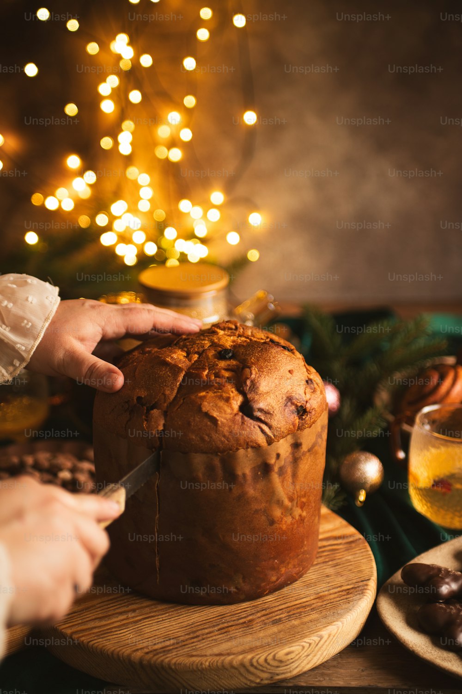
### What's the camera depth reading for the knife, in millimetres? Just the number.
633

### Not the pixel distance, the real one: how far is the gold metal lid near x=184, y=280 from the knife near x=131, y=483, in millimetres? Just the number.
284

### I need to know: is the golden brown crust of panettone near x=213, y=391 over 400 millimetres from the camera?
yep

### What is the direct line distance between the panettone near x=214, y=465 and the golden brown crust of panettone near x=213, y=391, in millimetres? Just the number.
52

